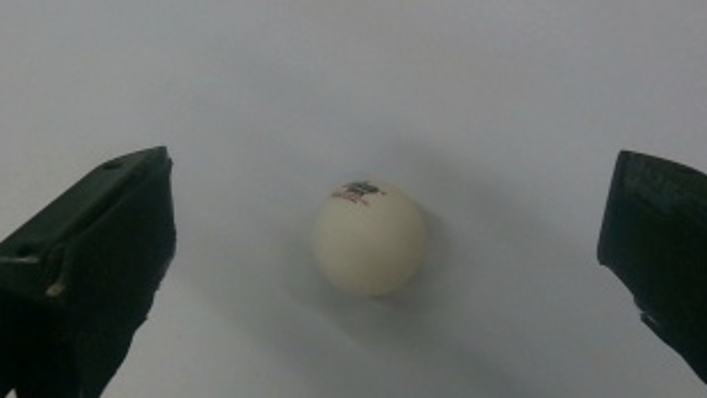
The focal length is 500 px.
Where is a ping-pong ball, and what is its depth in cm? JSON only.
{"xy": [367, 232], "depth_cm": 16.2}
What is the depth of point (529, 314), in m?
0.187
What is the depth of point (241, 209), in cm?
20.5
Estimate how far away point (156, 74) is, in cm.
23.7
